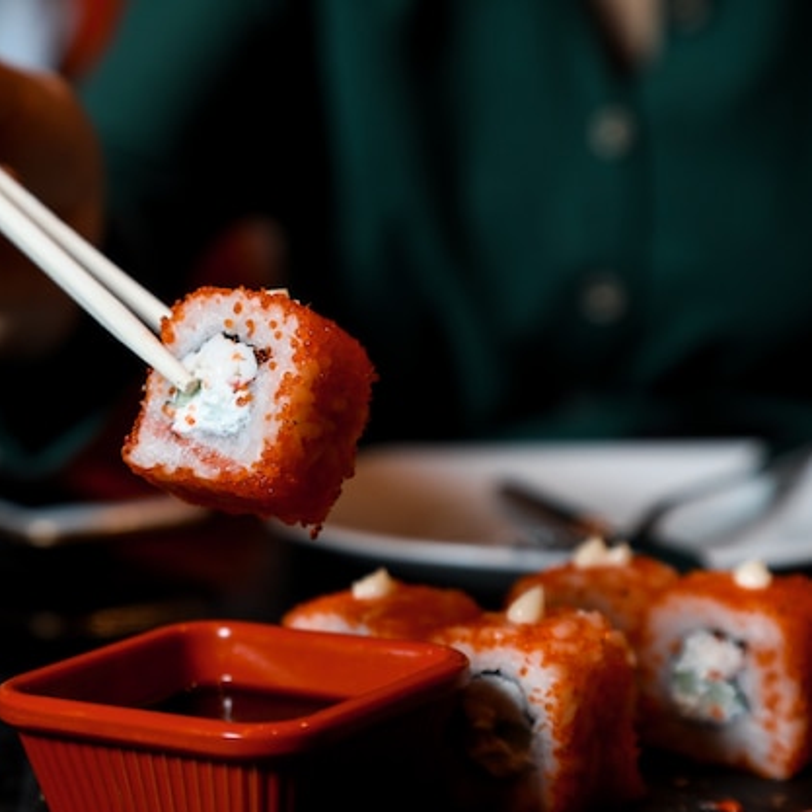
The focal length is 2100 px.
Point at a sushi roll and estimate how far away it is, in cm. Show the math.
Location: (254, 407)
Edge pixels: (189, 501), (318, 316)
Size in the image = sqrt((318 - 189)^2 + (501 - 316)^2) = 226 px
True size ≈ 4.1 cm
Depth = focal length * true size / size in the image = 2100 * 4.1 / 226 = 38.1 cm
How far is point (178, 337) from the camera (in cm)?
39.1
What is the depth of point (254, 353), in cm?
38.3
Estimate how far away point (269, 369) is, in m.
0.378
